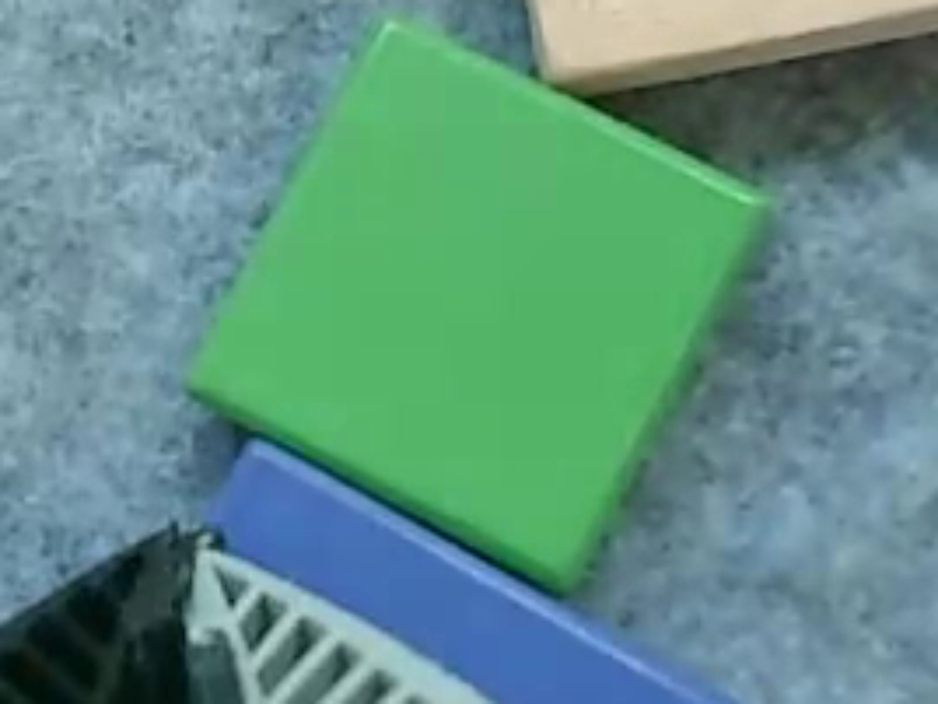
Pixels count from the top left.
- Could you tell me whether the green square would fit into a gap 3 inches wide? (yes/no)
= yes
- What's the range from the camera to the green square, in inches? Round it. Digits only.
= 5
